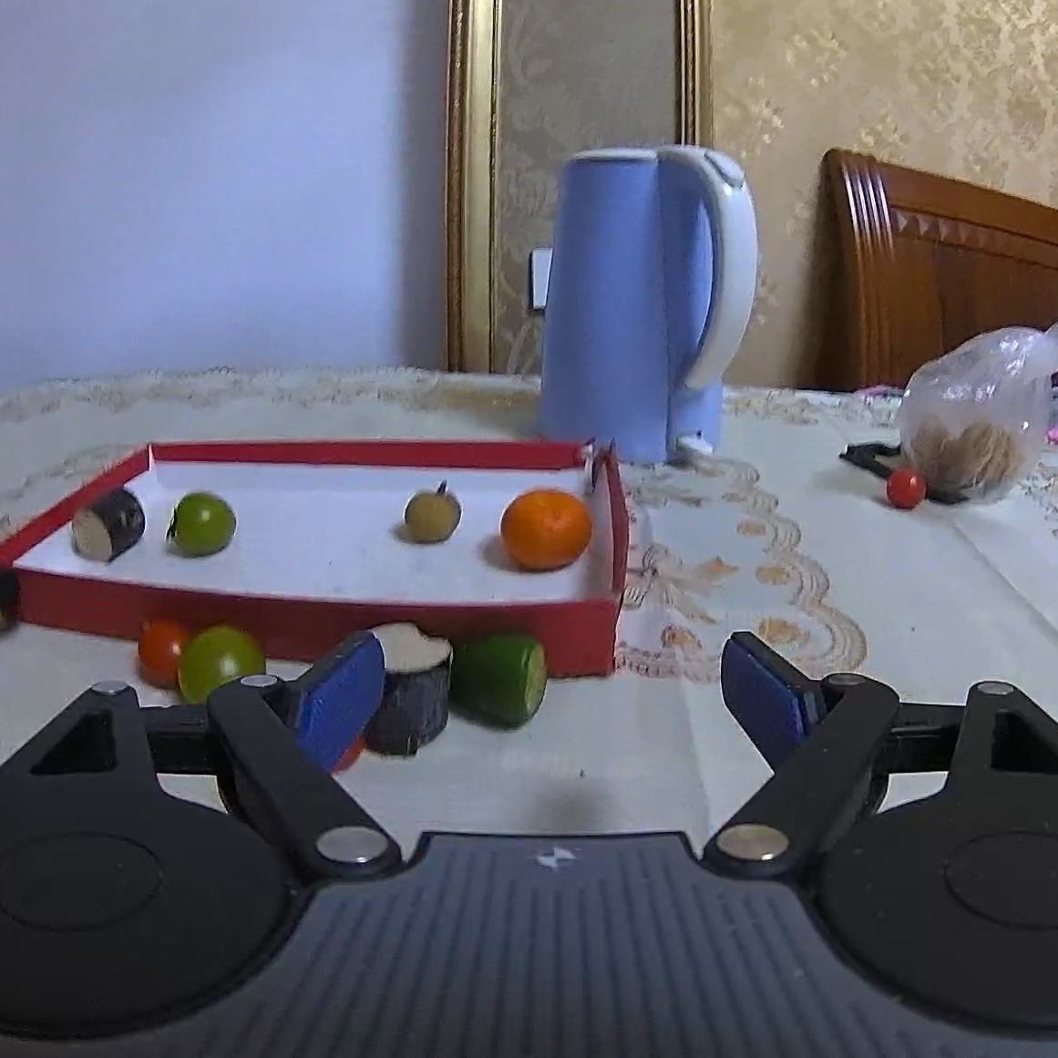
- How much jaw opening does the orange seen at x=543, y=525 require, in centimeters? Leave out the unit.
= 4.5
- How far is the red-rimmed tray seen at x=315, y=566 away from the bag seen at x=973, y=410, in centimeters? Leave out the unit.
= 41.9
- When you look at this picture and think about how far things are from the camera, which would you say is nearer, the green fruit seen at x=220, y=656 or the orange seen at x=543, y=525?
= green fruit
